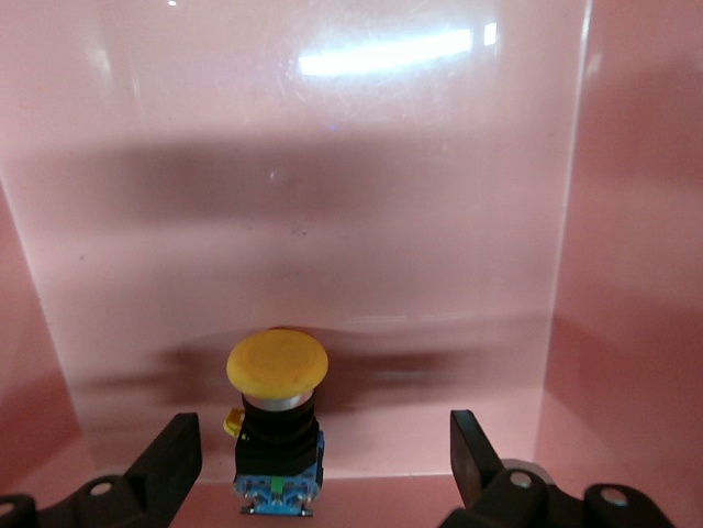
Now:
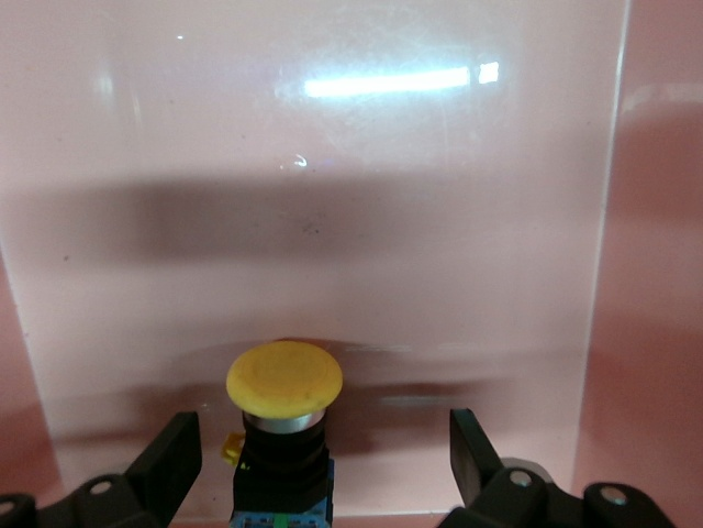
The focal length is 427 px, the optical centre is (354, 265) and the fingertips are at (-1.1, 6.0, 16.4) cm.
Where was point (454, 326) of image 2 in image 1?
[432, 300]
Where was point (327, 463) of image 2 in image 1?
[317, 434]
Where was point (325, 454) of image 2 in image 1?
[315, 426]
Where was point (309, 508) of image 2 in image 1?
[301, 472]
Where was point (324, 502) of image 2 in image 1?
[314, 466]
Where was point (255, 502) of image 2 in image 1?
[254, 467]
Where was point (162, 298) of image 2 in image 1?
[167, 269]
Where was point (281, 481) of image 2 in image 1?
[275, 449]
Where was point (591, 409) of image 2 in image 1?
[555, 371]
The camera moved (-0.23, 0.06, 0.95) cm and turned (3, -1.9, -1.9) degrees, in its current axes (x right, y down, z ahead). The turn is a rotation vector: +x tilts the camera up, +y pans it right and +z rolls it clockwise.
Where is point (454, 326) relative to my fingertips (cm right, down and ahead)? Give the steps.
Same point in image 1: (432, 300)
Lens distortion: small
Without the rotation = (432, 300) rotated by (-3, 1.9, 1.9) degrees = (446, 326)
Parallax in x = 446 - 454 = -8 px, too small to triangulate
Depth: about 16.4 cm
Right of the camera = (x - centre x) * depth / focal length = (454 - 354) * 16.4 / 427 = 3.8 cm
Down from the camera = (y - centre y) * depth / focal length = (326 - 265) * 16.4 / 427 = 2.3 cm
From the fingertips = (right, down, depth) - fingertips = (3.8, 2.3, 16.4) - (-1.1, 6.0, 16.4) = (4.9, -3.7, 0.0) cm
Between the fingers? no
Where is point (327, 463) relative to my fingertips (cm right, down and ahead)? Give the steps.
Same point in image 1: (317, 434)
Lens distortion: small
Without the rotation = (317, 434) rotated by (-3, 1.9, 1.9) degrees = (324, 459)
Parallax in y = 459 - 463 = -4 px, too small to triangulate
Depth: about 15.6 cm
Right of the camera = (x - centre x) * depth / focal length = (327 - 354) * 15.6 / 427 = -1.0 cm
Down from the camera = (y - centre y) * depth / focal length = (463 - 265) * 15.6 / 427 = 7.2 cm
From the fingertips = (right, down, depth) - fingertips = (-1.0, 7.2, 15.6) - (-1.1, 6.0, 16.4) = (0.1, 1.2, -0.8) cm
Between the fingers? maybe
